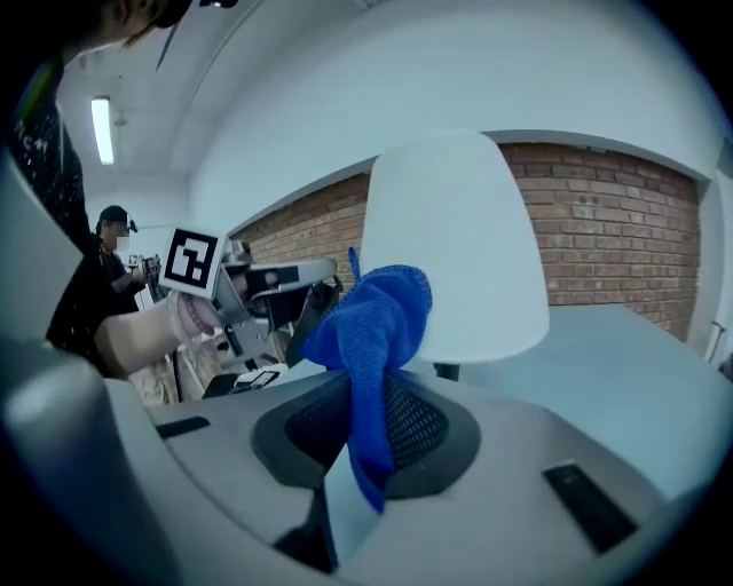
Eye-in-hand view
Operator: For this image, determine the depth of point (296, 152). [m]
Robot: About 0.812 m.
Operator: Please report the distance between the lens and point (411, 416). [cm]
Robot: About 7.6 cm.
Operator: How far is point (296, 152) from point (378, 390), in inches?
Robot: Around 46.6 in, point to point.
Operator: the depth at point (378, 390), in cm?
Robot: Roughly 9.5 cm from the viewpoint.
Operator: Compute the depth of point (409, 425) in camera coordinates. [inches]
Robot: Close to 3.0 in.
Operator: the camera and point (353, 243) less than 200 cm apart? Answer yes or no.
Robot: yes
